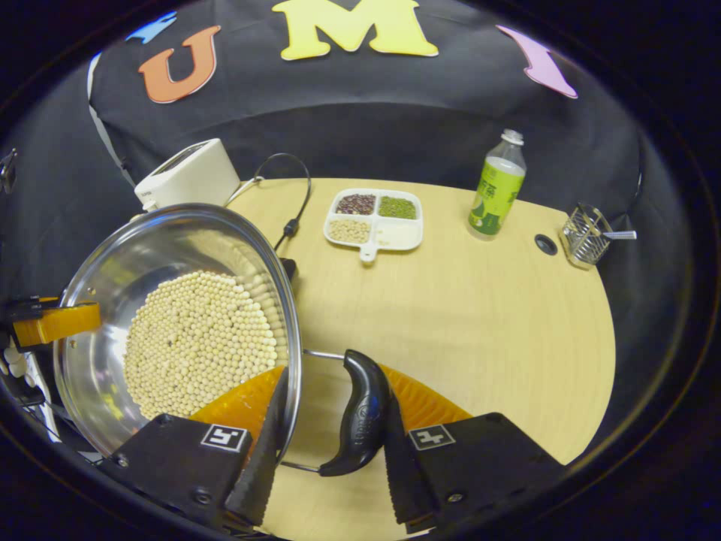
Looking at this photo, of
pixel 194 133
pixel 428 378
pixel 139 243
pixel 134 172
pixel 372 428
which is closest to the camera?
pixel 372 428

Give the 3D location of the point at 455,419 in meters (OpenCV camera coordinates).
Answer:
(0.042, 0.067, 0.075)

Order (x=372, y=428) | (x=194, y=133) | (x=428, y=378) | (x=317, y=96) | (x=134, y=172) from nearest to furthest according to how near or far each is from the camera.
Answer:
(x=372, y=428), (x=428, y=378), (x=317, y=96), (x=194, y=133), (x=134, y=172)

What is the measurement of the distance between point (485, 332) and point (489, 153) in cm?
27.9

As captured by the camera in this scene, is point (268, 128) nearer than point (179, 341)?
No

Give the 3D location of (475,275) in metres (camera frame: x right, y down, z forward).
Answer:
(0.173, 0.007, 0.333)

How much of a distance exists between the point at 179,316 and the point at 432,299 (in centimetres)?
30.2

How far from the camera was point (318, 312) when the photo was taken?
0.308m

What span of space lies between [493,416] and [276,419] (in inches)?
3.55

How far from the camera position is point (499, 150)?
0.258 meters

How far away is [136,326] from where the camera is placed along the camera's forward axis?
0.553 feet

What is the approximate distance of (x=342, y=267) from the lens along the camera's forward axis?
1.160ft

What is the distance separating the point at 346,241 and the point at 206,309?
234 mm

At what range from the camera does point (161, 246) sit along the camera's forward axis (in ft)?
0.583

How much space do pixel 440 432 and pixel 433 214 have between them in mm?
413

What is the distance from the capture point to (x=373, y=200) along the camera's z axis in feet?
1.407

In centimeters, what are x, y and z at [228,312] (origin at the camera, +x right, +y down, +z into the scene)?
(-11.5, 4.2, 18.7)

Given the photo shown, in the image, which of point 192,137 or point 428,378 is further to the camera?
point 192,137

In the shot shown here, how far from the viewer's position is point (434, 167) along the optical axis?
0.555m

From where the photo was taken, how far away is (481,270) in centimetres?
33.7

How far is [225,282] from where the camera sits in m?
0.201

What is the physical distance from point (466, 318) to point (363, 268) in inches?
6.51
